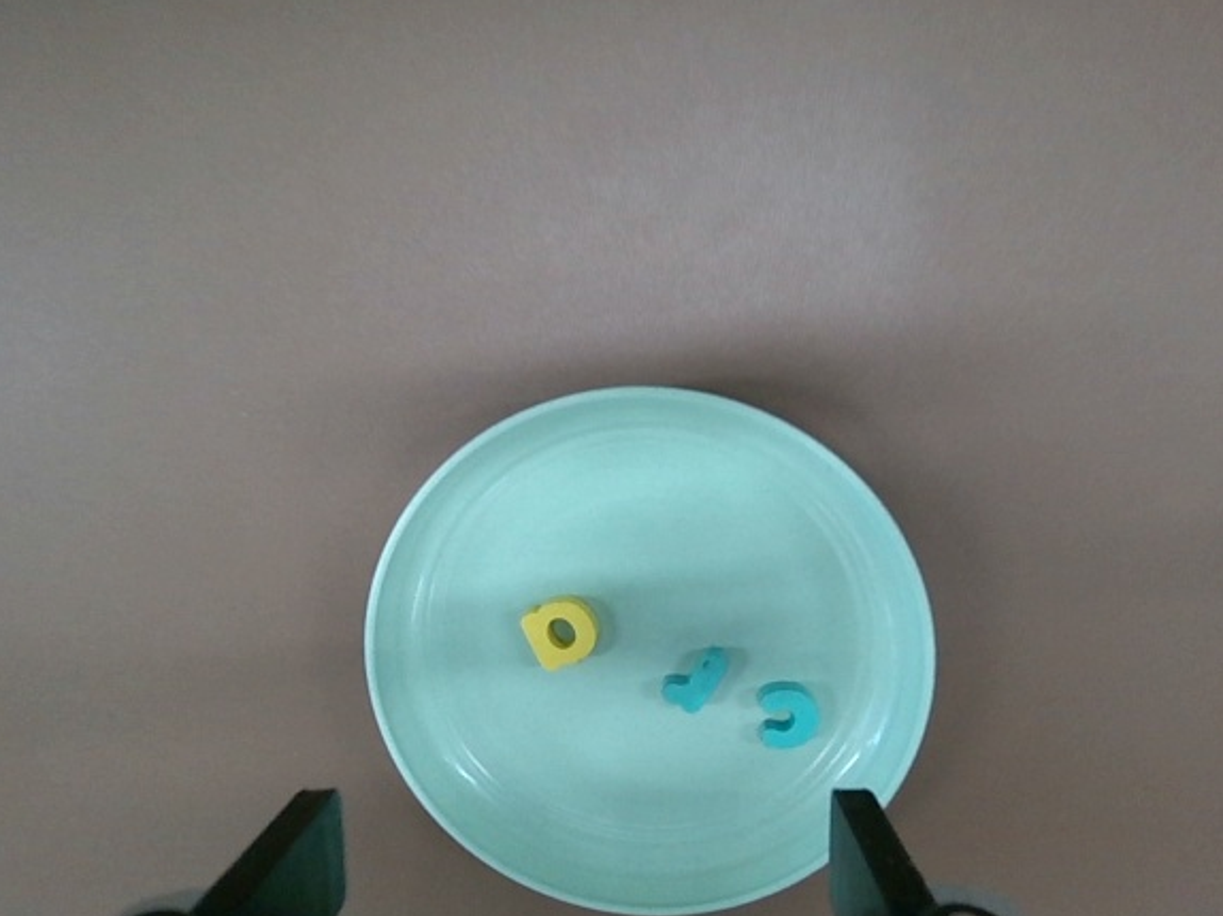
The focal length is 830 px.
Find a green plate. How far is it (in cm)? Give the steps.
Position in the image: (465, 529)
Opposite edges: (365, 651), (934, 651)
Size in pixels = 934 - 365 = 569 px
Real size ~ 19.7 cm
Distance from the camera = focal length * real size / size in pixels = 830 * 19.7 / 569 = 28.7 cm
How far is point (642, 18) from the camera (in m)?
0.267
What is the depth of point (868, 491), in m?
0.267
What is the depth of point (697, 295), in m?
0.284
